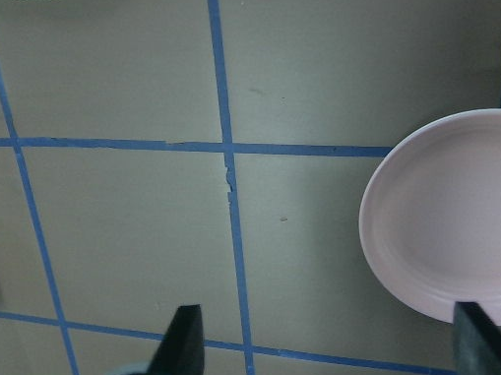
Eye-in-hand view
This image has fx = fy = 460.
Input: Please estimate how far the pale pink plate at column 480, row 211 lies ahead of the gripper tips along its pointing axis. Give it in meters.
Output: 0.234m
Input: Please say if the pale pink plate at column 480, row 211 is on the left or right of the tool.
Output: right
